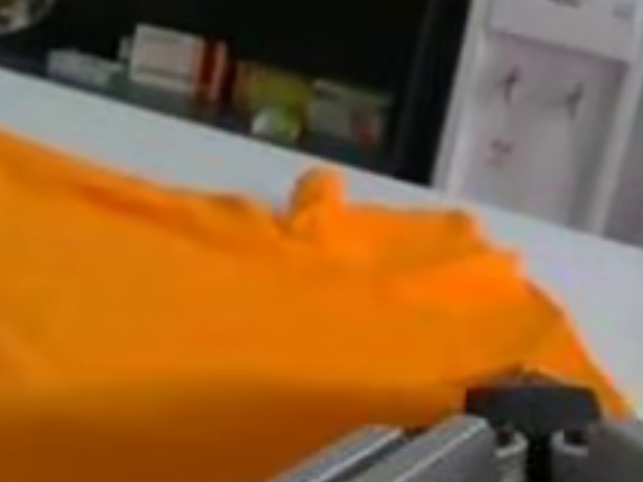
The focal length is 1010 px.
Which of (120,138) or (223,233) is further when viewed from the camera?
(120,138)

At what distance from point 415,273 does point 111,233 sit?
165 mm

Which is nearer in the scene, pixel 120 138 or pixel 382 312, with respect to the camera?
pixel 382 312

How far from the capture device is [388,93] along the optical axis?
6.344ft

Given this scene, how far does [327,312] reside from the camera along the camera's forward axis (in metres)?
0.513

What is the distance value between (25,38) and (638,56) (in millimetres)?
1224

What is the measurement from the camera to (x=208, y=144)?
715 millimetres

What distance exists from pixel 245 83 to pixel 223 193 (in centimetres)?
141.2

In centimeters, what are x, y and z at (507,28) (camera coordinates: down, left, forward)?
(-32.8, -28.9, 152.7)

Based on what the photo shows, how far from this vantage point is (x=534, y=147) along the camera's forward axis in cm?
160.8

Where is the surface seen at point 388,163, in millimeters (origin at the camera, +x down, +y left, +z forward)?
(-144, -128, 1868)

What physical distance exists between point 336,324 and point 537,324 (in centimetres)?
10.9

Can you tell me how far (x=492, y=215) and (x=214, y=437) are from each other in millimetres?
454

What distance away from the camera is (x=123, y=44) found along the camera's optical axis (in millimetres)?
2024

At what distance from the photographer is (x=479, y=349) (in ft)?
1.653

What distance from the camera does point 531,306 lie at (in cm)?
54.8

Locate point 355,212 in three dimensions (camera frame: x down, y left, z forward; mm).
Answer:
(-18, -22, 616)

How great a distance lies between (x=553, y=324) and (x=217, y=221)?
193 millimetres

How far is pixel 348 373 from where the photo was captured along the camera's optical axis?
0.461m

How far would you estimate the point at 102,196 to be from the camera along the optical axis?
586mm
